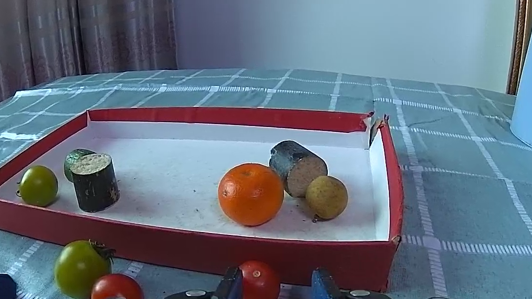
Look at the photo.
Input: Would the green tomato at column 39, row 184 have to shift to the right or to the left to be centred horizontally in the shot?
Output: right
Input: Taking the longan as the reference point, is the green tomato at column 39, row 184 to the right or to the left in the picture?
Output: left
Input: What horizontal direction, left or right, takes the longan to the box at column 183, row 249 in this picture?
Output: left
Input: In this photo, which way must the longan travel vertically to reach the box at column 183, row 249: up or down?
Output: down
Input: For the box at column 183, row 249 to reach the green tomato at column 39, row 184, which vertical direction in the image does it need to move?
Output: up
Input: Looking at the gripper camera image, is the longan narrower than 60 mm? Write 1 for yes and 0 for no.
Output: 1
